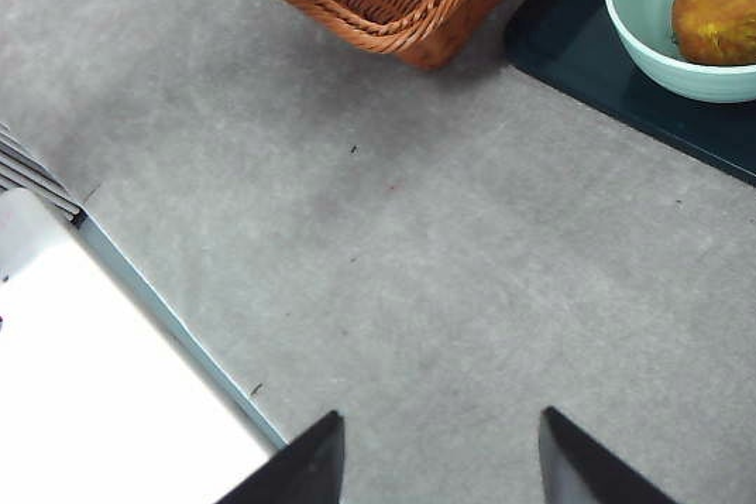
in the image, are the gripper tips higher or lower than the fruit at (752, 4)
lower
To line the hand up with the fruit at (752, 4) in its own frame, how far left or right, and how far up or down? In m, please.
right by 0.140 metres; up by 0.083 metres
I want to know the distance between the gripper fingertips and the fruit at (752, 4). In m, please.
0.262 metres
